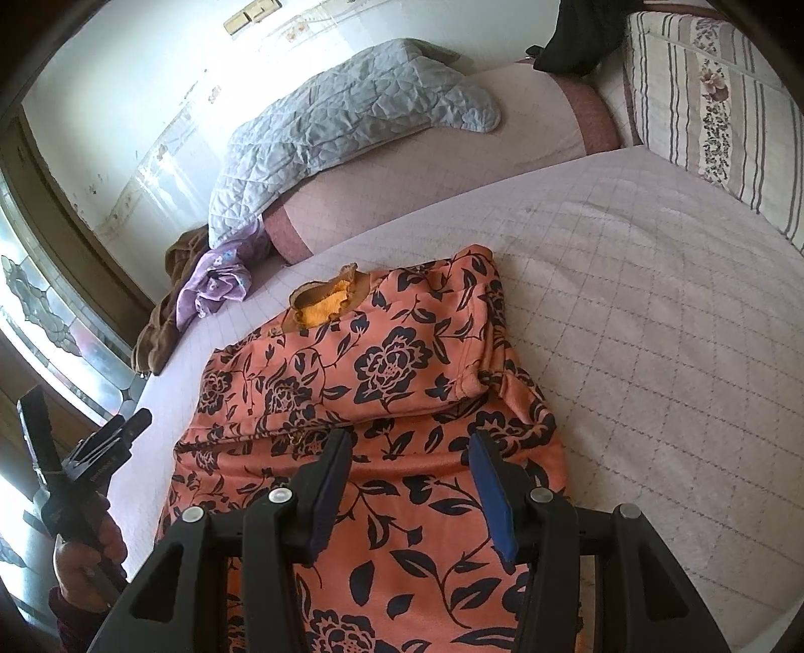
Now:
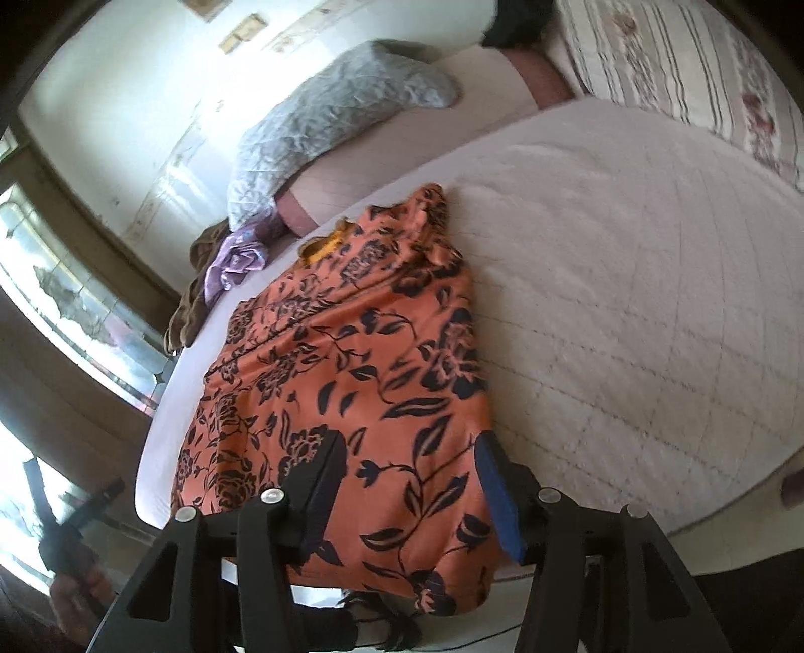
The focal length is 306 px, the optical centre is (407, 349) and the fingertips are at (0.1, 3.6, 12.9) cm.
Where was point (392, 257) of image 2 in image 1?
[437, 370]
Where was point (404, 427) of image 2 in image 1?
out of view
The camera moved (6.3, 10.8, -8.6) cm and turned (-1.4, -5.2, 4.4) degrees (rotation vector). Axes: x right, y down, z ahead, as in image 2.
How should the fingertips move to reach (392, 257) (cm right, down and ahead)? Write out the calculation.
Same point in image 1: (437, 370)
Lens distortion: small
Without the rotation = (437, 370) rotated by (1.4, 5.2, -4.4) degrees = (467, 359)
Disparity in y = 359 − 257 = 102 px
Pixels from centre = 359 − 349 = 10 px
Depth = (focal length × move down − pixels from centre × move ahead) ÷ disparity = (306 × 10.8 − 10 × (-8.6)) ÷ 102 = (3304.8 − (-86)) ÷ 102 = 3390.8 ÷ 102 = 33.2 cm
Right of the camera ≈ -1.7 cm
Down from the camera ≈ -10.3 cm
From the fingertips = (right, down, depth) − fingertips = (-1.7, -10.3, 33.2) − (0.1, 3.6, 12.9) = (-1.8, -13.9, 20.3) cm
Between the fingers? no
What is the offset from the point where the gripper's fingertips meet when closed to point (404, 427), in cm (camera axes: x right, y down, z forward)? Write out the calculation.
Same point in image 1: out of view, so can't triangulate
Estimated depth ≈ 18.5 cm
Right of the camera = (x − centre x) × depth ÷ focal length = (404 − 407) × 18.5 ÷ 306 = -0.2 cm
Down from the camera = (y − centre y) × depth ÷ focal length = (427 − 349) × 18.5 ÷ 306 = 4.7 cm
From the fingertips = (right, down, depth) − fingertips = (-0.2, 4.7, 18.5) − (0.1, 3.6, 12.9) = (-0.3, 1.1, 5.6) cm
Between the fingers? no
